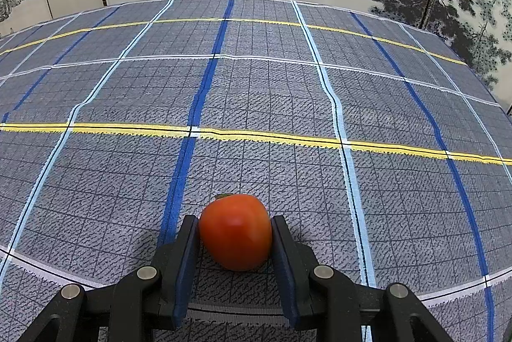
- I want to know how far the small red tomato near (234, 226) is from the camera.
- 10 cm, roughly.
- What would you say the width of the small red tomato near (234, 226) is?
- 3 cm, roughly.
